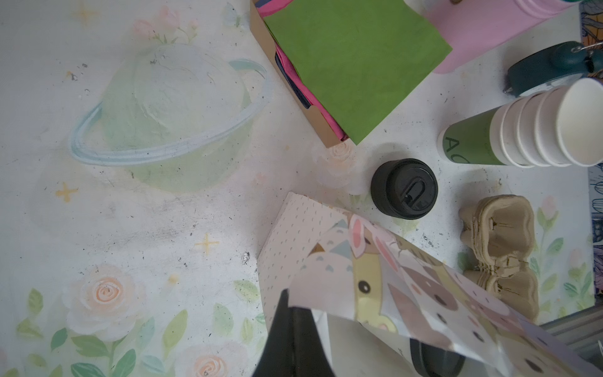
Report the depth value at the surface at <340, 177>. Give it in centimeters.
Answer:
Looks like 34.6 centimeters.
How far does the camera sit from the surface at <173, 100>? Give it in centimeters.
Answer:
I'd say 29.7 centimeters.
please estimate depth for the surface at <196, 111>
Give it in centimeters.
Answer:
Roughly 30.3 centimeters.
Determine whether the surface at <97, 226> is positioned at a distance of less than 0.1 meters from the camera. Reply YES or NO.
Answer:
NO
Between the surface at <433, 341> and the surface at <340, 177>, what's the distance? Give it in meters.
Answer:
The distance is about 0.267 meters.
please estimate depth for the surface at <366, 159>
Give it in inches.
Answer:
That's 14.0 inches.
